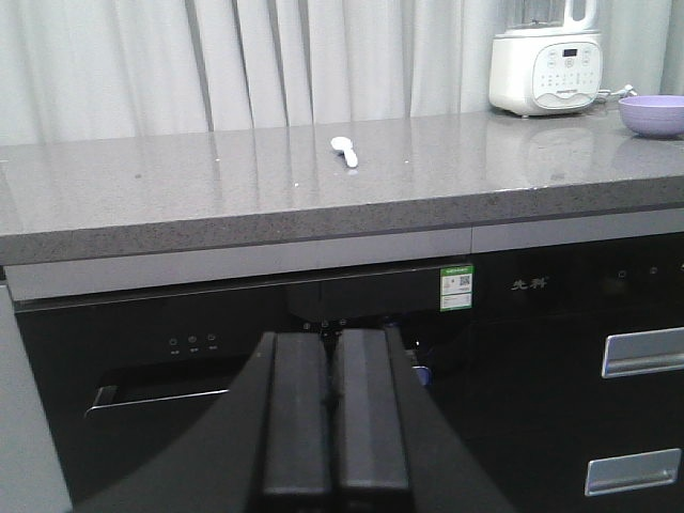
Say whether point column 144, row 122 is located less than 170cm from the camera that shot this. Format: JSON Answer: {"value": true}
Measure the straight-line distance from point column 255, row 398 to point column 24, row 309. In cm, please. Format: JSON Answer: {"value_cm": 68.3}
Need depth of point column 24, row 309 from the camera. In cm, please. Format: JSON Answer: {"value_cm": 66.4}
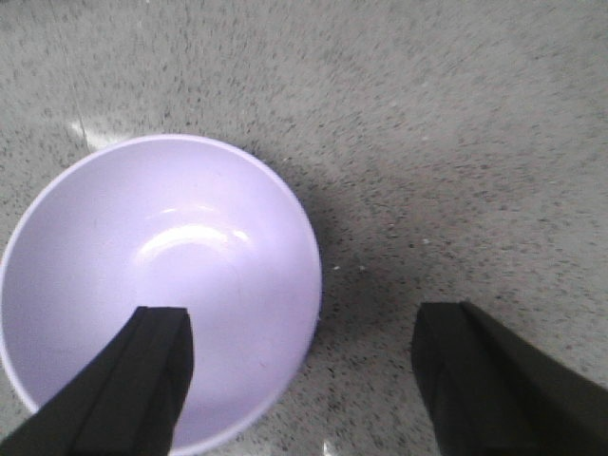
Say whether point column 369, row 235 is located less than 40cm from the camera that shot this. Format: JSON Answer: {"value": true}
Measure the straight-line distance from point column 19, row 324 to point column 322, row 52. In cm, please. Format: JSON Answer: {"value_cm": 22.5}
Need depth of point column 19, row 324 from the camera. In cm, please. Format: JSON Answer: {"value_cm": 19.4}
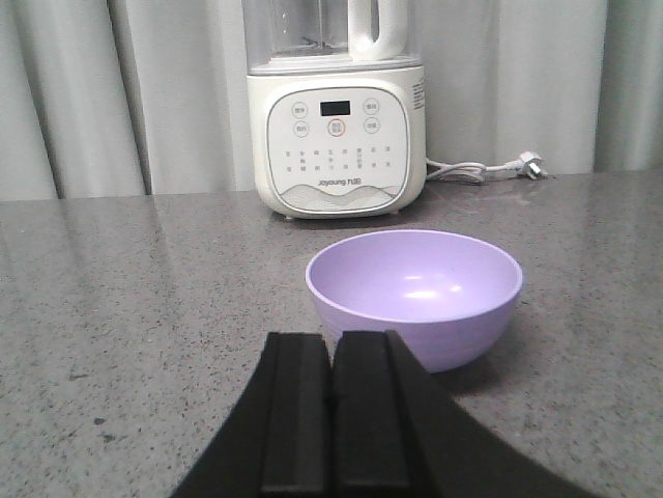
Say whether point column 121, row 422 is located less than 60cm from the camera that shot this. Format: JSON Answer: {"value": true}
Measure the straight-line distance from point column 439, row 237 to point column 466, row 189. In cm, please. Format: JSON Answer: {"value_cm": 32.0}
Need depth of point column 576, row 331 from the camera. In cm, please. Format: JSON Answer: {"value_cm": 35.4}
